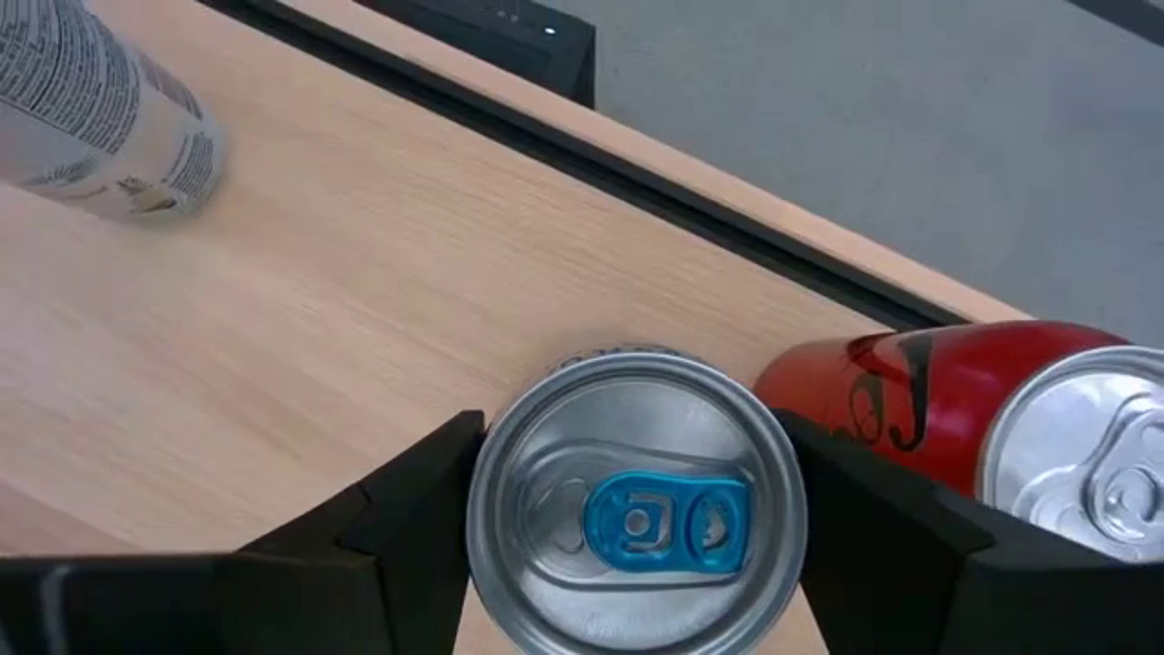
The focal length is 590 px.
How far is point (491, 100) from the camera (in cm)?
25.6
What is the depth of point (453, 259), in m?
0.23
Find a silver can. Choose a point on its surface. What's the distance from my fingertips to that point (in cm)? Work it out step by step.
Where the fingertips would meet: at (635, 432), depth ≈ 10.9 cm
Silver can: at (637, 526), depth ≈ 8.6 cm
Ahead = object depth - fingertip depth = 8.6 - 10.9 = -2.3 cm
Right of the fingertips ≈ -0.2 cm
Down from the fingertips ≈ 1.0 cm
Total distance = sqrt(ahead^2 + right^2 + down^2) = sqrt((-2.3)^2 + (-0.2)^2 + 1.0^2) = 2.5 cm
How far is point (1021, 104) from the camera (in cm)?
113.5
